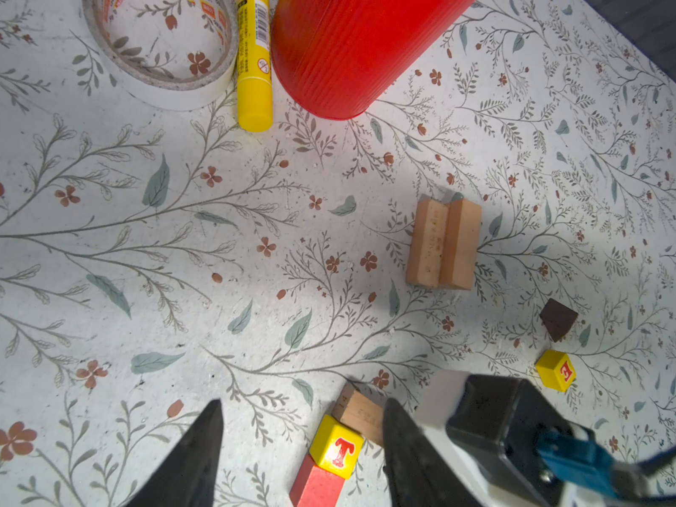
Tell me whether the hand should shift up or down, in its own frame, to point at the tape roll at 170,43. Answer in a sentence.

Shift up.

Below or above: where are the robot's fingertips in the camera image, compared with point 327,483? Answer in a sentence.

In the camera image, the robot's fingertips are above point 327,483.

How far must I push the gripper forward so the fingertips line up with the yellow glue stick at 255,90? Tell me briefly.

Around 6.6 inches to go.

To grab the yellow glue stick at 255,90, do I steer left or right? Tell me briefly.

Easy: left.

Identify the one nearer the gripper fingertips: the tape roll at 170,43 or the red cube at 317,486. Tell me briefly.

Nearer: the red cube

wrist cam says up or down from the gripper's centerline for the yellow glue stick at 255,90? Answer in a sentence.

The answer is up.

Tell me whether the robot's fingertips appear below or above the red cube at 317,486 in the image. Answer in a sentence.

In the image, the robot's fingertips are above the red cube at 317,486.

